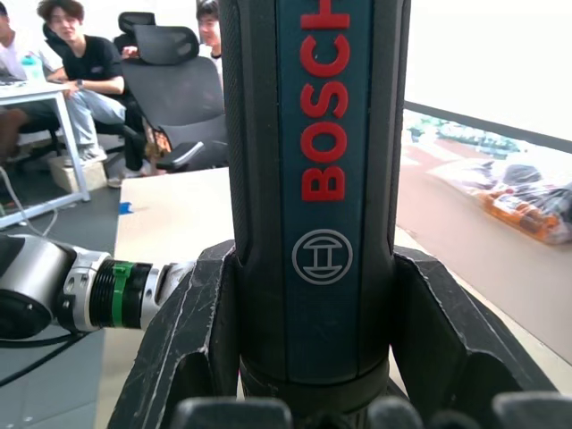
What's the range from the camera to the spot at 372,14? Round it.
2 inches
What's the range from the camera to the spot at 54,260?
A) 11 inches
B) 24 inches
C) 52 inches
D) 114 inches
A
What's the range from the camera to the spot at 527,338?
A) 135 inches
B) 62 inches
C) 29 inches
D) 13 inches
D
